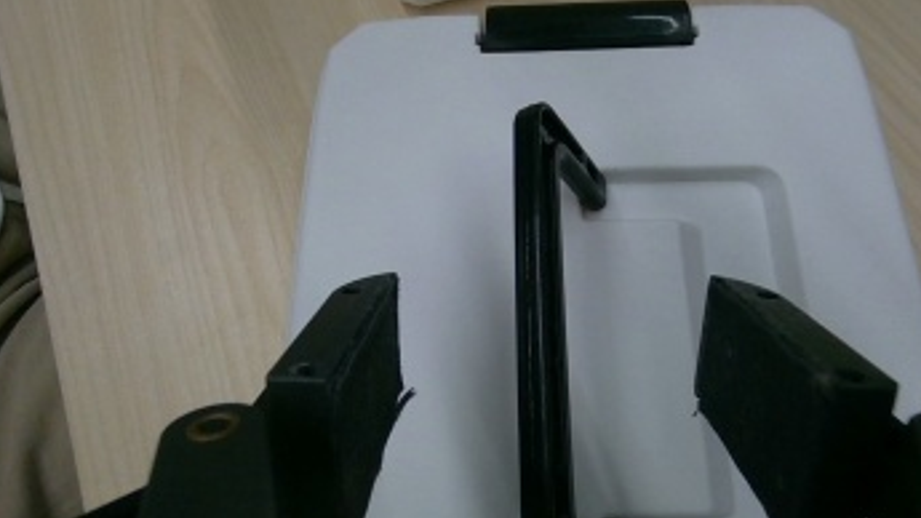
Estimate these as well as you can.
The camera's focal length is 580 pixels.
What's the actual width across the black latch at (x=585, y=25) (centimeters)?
Roughly 1.5 cm.
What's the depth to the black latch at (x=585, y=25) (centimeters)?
Roughly 18.8 cm.
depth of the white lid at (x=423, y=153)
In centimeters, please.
Roughly 17.8 cm.
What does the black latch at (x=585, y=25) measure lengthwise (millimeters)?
Roughly 68 mm.
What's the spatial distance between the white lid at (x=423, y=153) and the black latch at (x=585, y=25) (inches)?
Roughly 2.7 in.
